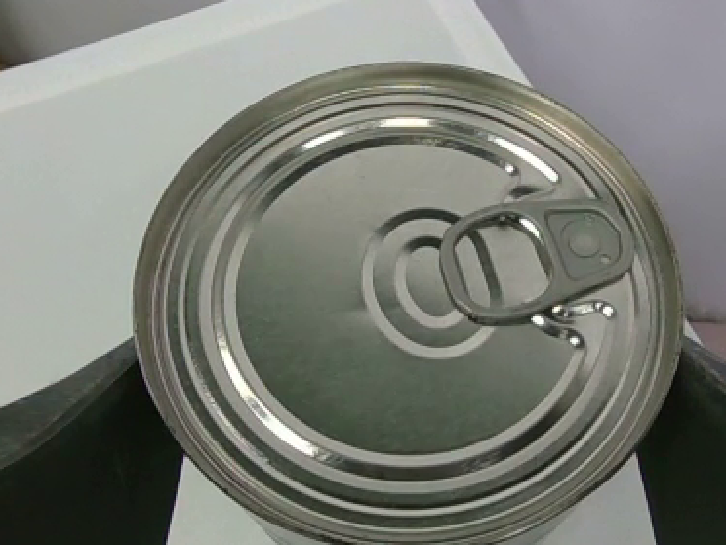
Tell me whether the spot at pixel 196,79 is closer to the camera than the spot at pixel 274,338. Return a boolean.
False
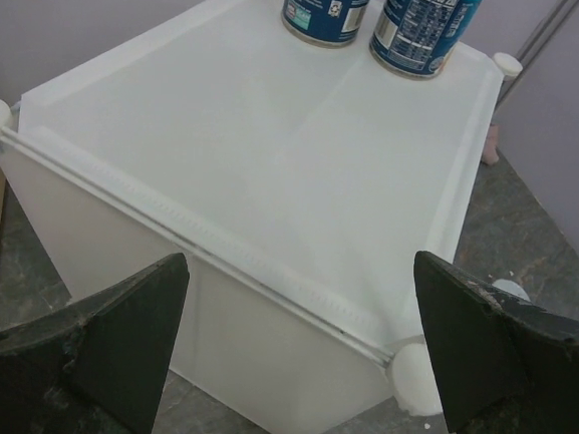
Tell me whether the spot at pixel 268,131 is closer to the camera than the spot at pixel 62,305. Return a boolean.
True
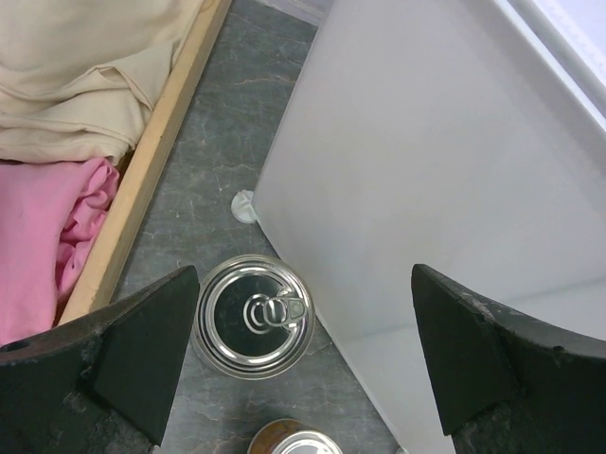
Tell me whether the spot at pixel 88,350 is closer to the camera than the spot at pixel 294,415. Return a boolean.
True
